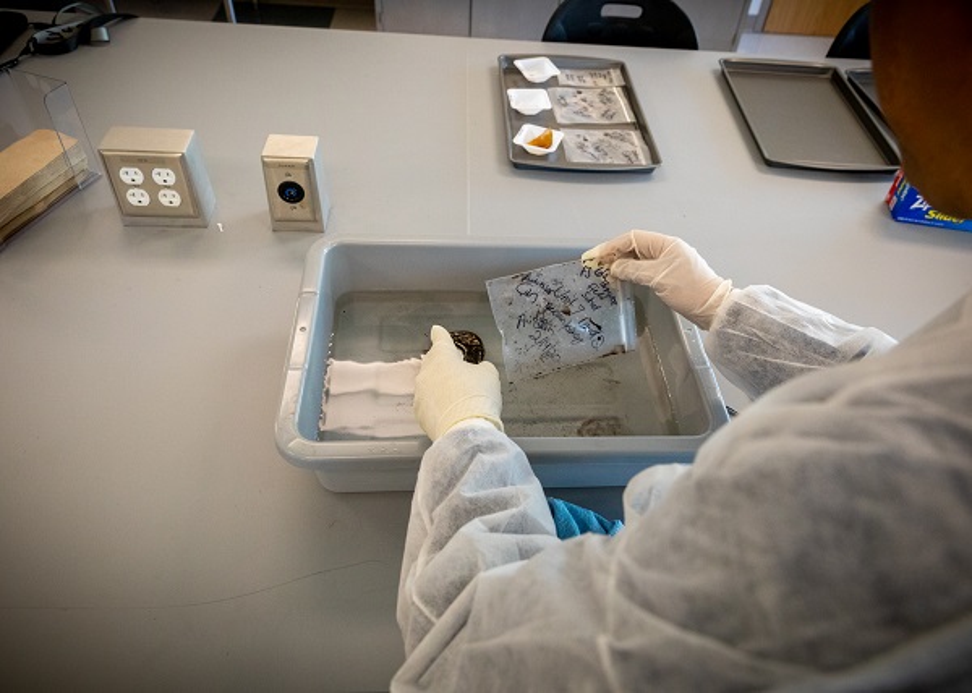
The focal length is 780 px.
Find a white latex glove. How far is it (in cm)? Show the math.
Pixel: (665, 272)
Edge pixels: (601, 243), (723, 300)
Apparent size = sqrt((723 - 601)**2 + (300 - 243)**2) = 135 px
True size ~ 14.7 cm
Distance = focal length * true size / apparent size = 780 * 14.7 / 135 = 84.9 cm
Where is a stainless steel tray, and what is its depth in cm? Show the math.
Pixel: (809, 117)
Edge pixels: (720, 62), (898, 167)
Apparent size = sqrt((898 - 720)**2 + (167 - 62)**2) = 207 px
True size ~ 34.6 cm
Distance = focal length * true size / apparent size = 780 * 34.6 / 207 = 130.4 cm
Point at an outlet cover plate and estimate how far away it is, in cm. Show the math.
Pixel: (157, 177)
Edge pixels: (107, 133), (208, 221)
Apparent size = sqrt((208 - 107)**2 + (221 - 133)**2) = 134 px
True size ~ 16.7 cm
Distance = focal length * true size / apparent size = 780 * 16.7 / 134 = 97.2 cm
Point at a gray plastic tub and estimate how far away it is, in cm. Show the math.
Pixel: (535, 412)
Edge pixels: (292, 334), (726, 415)
Apparent size = sqrt((726 - 292)**2 + (415 - 334)**2) = 441 px
True size ~ 50.0 cm
Distance = focal length * true size / apparent size = 780 * 50.0 / 441 = 88.4 cm
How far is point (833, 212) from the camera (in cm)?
114.6
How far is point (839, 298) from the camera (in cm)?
101.6
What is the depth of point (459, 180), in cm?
114.2
